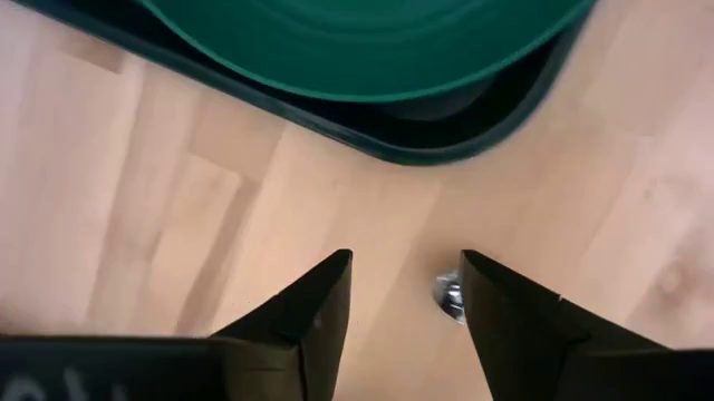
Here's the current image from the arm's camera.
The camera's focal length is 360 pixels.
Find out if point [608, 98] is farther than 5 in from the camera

Yes.

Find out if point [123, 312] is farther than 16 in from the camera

No.

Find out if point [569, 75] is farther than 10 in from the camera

No.

